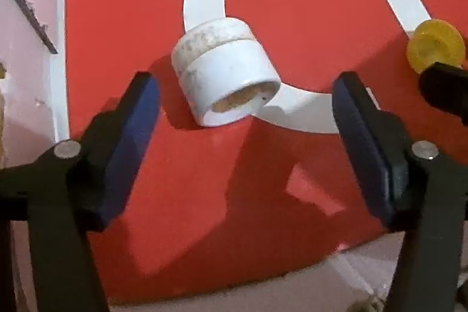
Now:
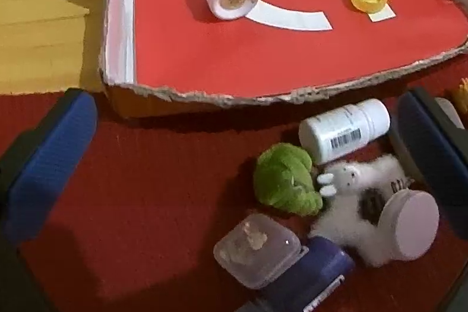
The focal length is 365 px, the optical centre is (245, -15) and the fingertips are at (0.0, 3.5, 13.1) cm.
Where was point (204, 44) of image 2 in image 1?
[188, 173]
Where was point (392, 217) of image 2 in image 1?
out of view
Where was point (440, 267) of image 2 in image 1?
out of view
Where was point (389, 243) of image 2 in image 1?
out of view
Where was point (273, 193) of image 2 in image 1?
out of view
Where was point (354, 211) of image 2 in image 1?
out of view
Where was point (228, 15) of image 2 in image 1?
[225, 119]
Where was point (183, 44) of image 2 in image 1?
[154, 172]
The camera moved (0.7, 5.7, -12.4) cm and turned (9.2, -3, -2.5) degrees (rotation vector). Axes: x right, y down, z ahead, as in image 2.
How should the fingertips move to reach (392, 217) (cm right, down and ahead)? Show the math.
Same point in image 1: out of view, so can't triangulate
Estimated depth ~ 15.1 cm
Right of the camera ~ 7.7 cm
Down from the camera ~ 12.1 cm
Offset = (right, down, depth) - fingertips = (7.7, 12.1, 15.1) - (0.0, 3.5, 13.1) = (7.7, 8.6, 2.0) cm
Between the fingers? no
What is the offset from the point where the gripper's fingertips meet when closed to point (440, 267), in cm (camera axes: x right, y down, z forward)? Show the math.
Same point in image 1: out of view, so can't triangulate
Estimated depth ~ 14.4 cm
Right of the camera ~ 11.6 cm
Down from the camera ~ 16.7 cm
Offset = (right, down, depth) - fingertips = (11.6, 16.7, 14.4) - (0.0, 3.5, 13.1) = (11.6, 13.2, 1.3) cm
Between the fingers? no
